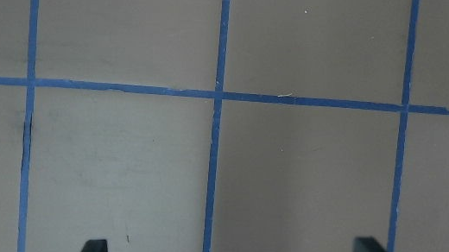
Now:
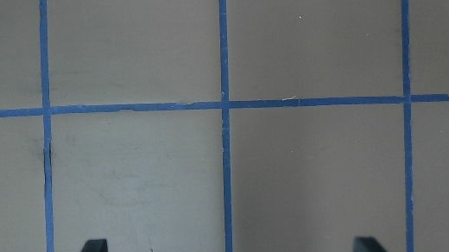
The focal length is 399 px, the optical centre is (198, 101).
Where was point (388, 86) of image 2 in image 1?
[386, 93]
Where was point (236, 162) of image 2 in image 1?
[223, 155]
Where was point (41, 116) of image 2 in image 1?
[24, 87]
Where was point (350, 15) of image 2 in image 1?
[358, 15]
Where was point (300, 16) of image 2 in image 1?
[306, 11]
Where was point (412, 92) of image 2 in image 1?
[410, 102]
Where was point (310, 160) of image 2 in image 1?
[299, 160]
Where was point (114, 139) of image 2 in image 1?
[99, 119]
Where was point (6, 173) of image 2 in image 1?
out of view
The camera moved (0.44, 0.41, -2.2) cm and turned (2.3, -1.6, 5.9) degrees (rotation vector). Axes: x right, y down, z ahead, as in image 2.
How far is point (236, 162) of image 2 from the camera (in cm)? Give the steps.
Match in image 1: (223, 155)
Lens distortion: small
Corrected for the turn = (223, 155) rotated by (-2.3, 1.6, -5.9) degrees = (241, 168)
Disparity in y = 168 - 162 = 6 px, too small to triangulate
Depth by eye: about 53.3 cm
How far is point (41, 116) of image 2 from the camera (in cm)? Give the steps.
Match in image 1: (24, 87)
Lens distortion: small
Corrected for the turn = (24, 87) rotated by (-2.3, 1.6, -5.9) degrees = (37, 120)
Disparity in x = 37 - 41 = -4 px, too small to triangulate
Depth by eye: about 53.8 cm
